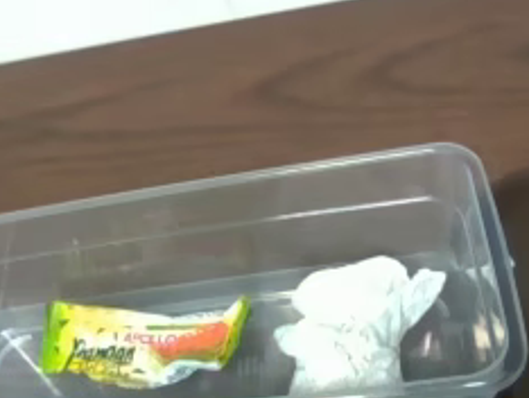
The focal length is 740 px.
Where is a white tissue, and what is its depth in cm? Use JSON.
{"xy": [362, 299], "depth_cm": 39.3}
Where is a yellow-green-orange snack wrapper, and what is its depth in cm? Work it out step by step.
Pixel: (127, 349)
Edge pixels: (43, 345), (238, 343)
Span in the image = √((238 − 43)² + (345 − 343)²) = 195 px
Actual span ≈ 11.9 cm
Distance from the camera = focal length × actual span / span in the image = 740 × 11.9 / 195 = 45.2 cm
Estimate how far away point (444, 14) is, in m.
0.563
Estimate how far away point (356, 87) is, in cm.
54.2
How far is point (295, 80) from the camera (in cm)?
56.4
